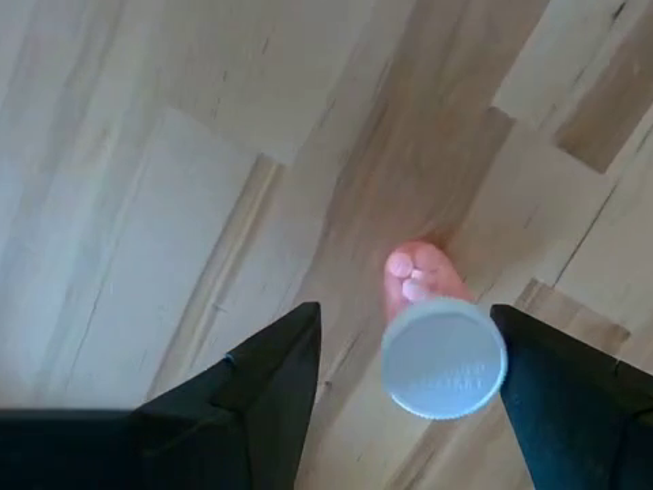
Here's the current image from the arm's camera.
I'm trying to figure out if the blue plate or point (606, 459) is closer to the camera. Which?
Not in the image
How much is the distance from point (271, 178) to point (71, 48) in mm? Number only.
71
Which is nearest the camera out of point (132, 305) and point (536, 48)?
point (536, 48)
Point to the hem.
Not in view
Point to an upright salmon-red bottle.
(441, 357)
